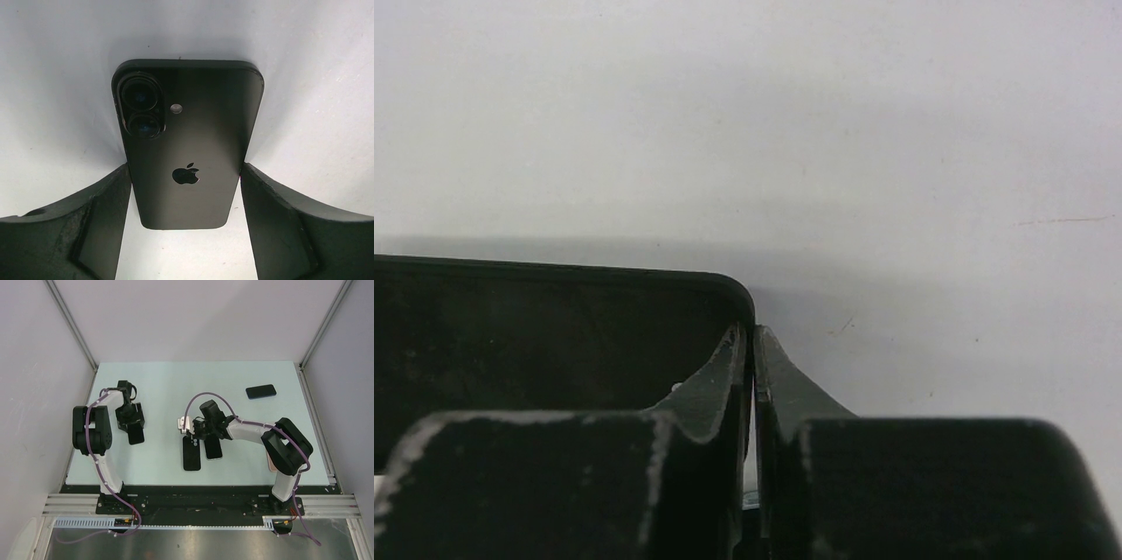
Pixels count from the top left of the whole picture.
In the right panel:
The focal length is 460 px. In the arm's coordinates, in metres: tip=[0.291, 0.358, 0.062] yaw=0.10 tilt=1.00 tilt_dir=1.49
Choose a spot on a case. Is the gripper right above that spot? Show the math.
Case: pixel (549, 338)
Spot straight below the gripper: (721, 331)
Gap right in the picture ≈ -0.068 m
Gap up in the picture ≈ -0.002 m
Picture right, in the arm's axes = (cos(yaw), sin(yaw)) = (cos(0.10), sin(0.10)) = (0.995, 0.100)
Picture up, in the arm's axes = (-sin(yaw), cos(yaw)) = (-0.100, 0.995)
Move = gap right × picture right + gap up × picture up = -0.068 × (0.995, 0.100) + (-0.002) × (-0.100, 0.995) = (-0.067, -0.009) m
Goal = tip + move = (0.291, 0.358) + (-0.067, -0.009) = (0.224, 0.349) m
Distance to move = √((-0.067)² + (-0.009)²) = 0.068 m
Lined up (within 0.02 m)? 0.068 ≥ 0.02, so no
